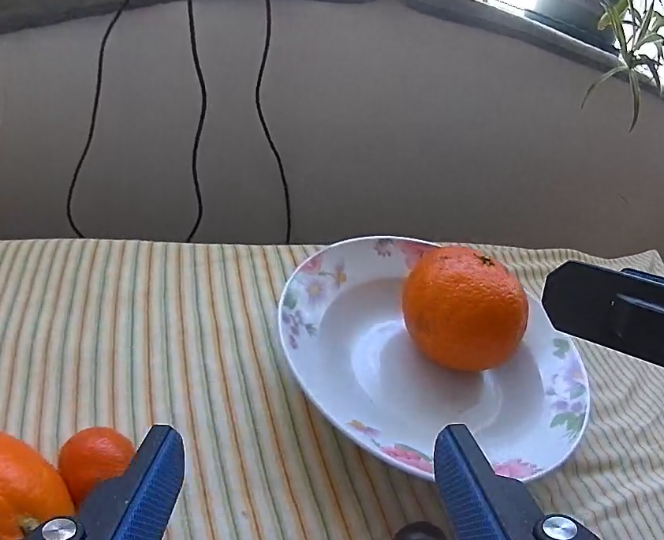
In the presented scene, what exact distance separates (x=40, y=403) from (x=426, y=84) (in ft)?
1.42

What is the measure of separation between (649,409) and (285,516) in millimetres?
264

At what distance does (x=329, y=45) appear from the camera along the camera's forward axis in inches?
16.14

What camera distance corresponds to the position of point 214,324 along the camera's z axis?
0.26 metres

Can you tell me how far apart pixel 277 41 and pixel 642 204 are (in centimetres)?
59.8

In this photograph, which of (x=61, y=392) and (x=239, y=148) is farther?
(x=239, y=148)

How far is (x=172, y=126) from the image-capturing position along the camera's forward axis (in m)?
0.41

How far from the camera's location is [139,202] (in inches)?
17.39

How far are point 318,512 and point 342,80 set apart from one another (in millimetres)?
376

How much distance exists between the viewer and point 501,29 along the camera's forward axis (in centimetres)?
43.7

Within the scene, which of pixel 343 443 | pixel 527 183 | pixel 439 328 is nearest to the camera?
pixel 343 443

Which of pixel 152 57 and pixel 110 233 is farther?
pixel 110 233

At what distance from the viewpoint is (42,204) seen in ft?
1.35

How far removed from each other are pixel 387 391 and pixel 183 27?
12.93 inches

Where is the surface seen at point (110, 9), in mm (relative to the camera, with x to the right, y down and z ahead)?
(-180, -223, 333)

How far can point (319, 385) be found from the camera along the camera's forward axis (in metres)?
0.21

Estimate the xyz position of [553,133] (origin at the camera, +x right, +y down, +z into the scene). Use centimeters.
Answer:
(27.0, -16.9, 52.9)

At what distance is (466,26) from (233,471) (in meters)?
0.44

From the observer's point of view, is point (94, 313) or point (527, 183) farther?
point (527, 183)

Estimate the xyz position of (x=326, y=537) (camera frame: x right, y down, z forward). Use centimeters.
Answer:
(-0.1, 11.0, 17.8)

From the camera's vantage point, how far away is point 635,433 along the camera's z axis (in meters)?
0.26

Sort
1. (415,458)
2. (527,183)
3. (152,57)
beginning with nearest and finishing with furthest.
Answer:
1. (415,458)
2. (152,57)
3. (527,183)

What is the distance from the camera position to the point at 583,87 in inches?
19.56
